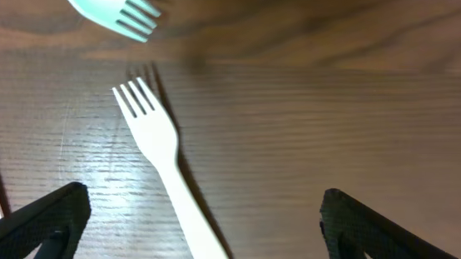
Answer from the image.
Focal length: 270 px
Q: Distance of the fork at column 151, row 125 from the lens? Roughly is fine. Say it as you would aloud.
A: seventeen centimetres
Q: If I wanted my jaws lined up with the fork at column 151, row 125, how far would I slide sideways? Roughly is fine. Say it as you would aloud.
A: three centimetres to the left
